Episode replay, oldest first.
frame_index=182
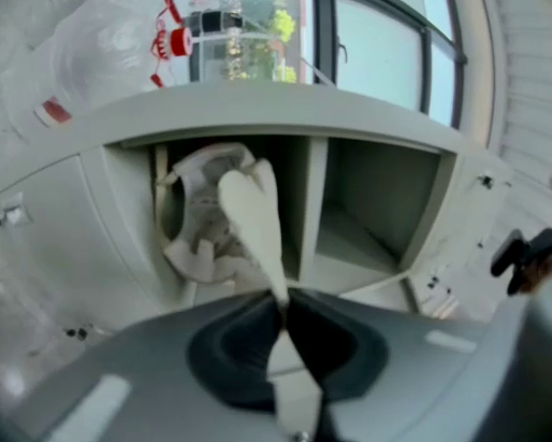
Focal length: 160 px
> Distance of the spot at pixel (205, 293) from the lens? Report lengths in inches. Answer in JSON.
{"answer_in": 10.6}
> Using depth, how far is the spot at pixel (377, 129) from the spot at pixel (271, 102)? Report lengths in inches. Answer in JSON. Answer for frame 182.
{"answer_in": 3.8}
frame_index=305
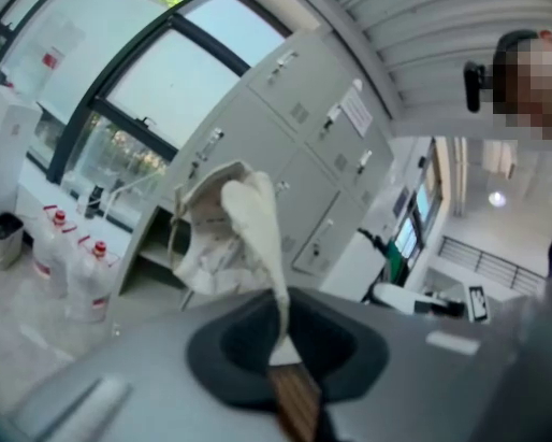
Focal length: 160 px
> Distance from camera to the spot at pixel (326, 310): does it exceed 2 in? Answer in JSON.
{"answer": true}
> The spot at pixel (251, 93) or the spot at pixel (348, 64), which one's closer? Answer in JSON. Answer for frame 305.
{"answer": "spot at pixel (251, 93)"}
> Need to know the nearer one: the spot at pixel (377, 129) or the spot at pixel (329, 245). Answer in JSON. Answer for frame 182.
{"answer": "spot at pixel (377, 129)"}
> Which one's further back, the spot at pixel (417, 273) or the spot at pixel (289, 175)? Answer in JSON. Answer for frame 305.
{"answer": "spot at pixel (417, 273)"}
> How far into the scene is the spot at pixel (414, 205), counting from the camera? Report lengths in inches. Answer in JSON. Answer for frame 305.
{"answer_in": 101.1}
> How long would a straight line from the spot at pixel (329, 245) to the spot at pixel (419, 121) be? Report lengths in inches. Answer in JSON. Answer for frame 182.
{"answer_in": 12.3}
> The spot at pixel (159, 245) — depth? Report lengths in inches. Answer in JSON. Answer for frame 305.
{"answer_in": 24.1}
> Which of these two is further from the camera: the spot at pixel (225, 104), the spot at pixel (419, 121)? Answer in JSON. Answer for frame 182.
{"answer": "spot at pixel (419, 121)"}
